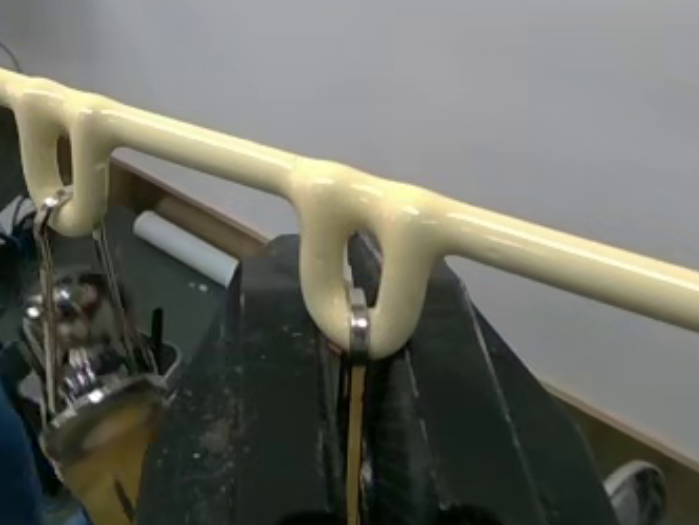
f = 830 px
**The surface at (x=432, y=239): less than 3 centimetres from camera? Format: JSON**
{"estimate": false}

**Depth-wise, which is further back, the surface at (x=306, y=395) or the surface at (x=51, y=173)? Format: JSON**
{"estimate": "surface at (x=51, y=173)"}

**Has the surface at (x=590, y=481) got more than 10 centimetres of space between it and the camera? Format: JSON**
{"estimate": false}

**Judging from the image, how far is the surface at (x=51, y=173) from the surface at (x=367, y=222)? [cm] A rough figure will do. Format: JSON**
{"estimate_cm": 5}

